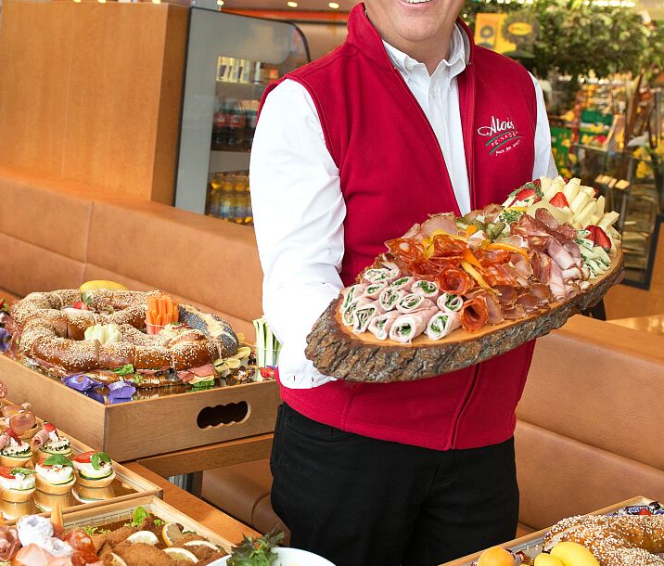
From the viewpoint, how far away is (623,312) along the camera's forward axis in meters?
6.99

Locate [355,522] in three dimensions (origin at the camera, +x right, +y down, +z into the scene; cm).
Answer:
(4, 43, 185)

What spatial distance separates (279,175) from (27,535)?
686 millimetres

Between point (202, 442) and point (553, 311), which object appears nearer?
point (553, 311)

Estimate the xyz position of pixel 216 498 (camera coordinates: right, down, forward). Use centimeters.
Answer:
(-37, 70, 341)

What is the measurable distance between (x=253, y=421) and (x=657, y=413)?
1115mm

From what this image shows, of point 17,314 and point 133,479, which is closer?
point 133,479

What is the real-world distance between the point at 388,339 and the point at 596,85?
410 inches

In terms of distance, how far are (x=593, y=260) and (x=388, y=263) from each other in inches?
14.7

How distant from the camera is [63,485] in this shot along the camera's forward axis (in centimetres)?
216

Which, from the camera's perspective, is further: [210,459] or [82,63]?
[82,63]

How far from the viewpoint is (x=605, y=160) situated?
915 centimetres

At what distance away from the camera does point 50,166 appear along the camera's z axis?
5.98m

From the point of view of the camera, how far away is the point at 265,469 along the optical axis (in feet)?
11.5

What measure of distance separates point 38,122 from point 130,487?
168 inches

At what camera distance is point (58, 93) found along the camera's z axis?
232 inches

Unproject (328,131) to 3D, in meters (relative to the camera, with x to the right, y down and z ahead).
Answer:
(0.00, -0.25, 1.71)

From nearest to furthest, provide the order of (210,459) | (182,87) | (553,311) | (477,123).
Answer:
1. (553,311)
2. (477,123)
3. (210,459)
4. (182,87)

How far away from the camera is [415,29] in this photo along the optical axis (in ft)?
5.74

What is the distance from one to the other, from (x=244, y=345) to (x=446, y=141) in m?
1.60

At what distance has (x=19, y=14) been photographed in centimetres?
633

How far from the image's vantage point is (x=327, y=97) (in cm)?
172

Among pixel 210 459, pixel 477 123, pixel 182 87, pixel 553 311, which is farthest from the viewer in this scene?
pixel 182 87
